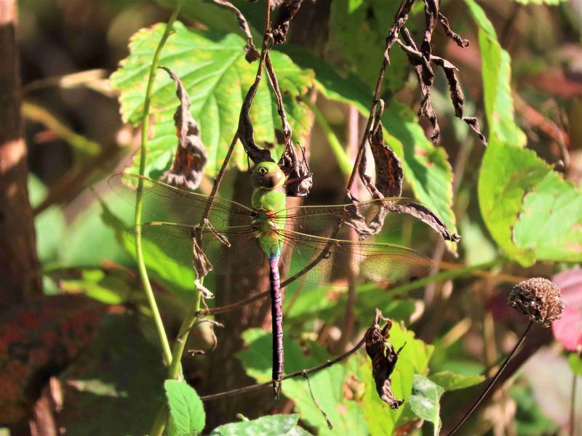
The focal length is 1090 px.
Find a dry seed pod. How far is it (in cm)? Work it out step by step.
Position in the image: (537, 300)
Endpoints: (511, 289), (561, 312)
Size in pixels = √((561 - 511)² + (312 - 289)²) = 55 px
Real size ≈ 1.7 cm
Depth = focal length × real size / size in pixels = 1090 × 1.7 / 55 = 33.7 cm
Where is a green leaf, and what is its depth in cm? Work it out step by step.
Position in the image: (206, 91)
Endpoints: (111, 80), (305, 107)
Size in pixels = √((305 - 111)² + (107 - 80)²) = 196 px
Real size ≈ 6.9 cm
Depth = focal length × real size / size in pixels = 1090 × 6.9 / 196 = 38.4 cm
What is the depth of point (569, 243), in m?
0.422
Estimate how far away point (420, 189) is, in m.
0.396
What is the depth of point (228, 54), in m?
0.404
